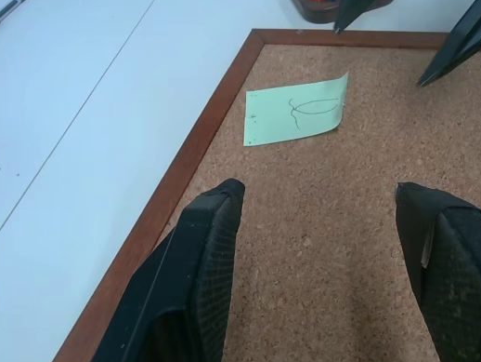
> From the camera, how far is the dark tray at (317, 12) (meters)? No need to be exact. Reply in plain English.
From the lens, the dark tray at (317, 12) is about 0.31 meters away.
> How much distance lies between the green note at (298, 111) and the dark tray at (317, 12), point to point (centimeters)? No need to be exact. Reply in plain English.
The estimated distance from the dark tray at (317, 12) to the green note at (298, 111) is 12 centimeters.
